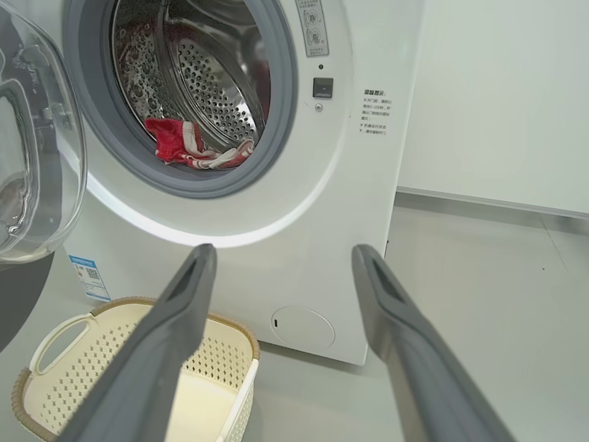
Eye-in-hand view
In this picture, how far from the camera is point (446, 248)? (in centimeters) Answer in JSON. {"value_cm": 89.9}
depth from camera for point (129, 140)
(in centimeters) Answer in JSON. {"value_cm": 49.6}
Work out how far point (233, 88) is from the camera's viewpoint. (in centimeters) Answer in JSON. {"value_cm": 74.4}
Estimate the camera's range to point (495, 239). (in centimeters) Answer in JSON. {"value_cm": 93.7}
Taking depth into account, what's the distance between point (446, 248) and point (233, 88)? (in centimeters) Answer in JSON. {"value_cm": 64.0}
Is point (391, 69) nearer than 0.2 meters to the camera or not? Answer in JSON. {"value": false}
